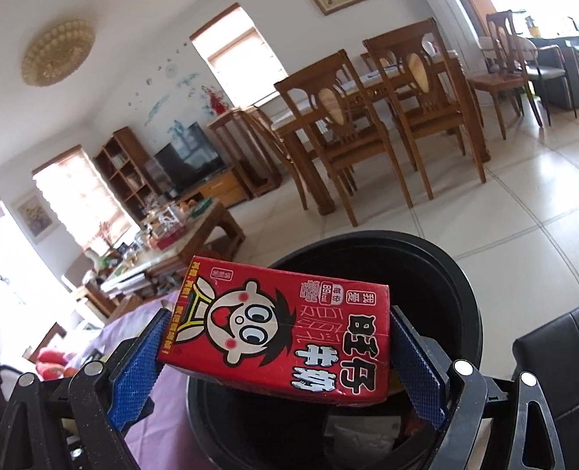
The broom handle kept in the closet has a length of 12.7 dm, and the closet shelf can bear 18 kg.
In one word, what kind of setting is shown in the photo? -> Home
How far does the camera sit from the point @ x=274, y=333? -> approx. 0.10 metres
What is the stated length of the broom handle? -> 12.7 dm
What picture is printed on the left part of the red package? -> A cartoon character's face
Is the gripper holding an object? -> Yes, it is.
